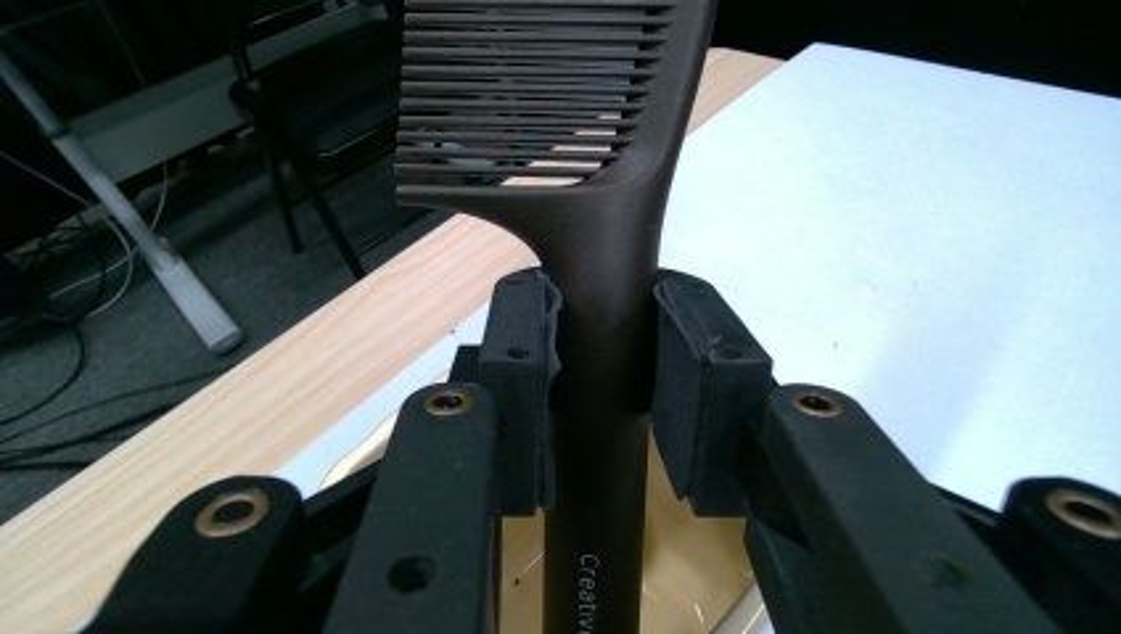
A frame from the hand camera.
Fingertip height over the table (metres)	0.13
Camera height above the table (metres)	0.21
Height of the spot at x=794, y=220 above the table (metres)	0.00
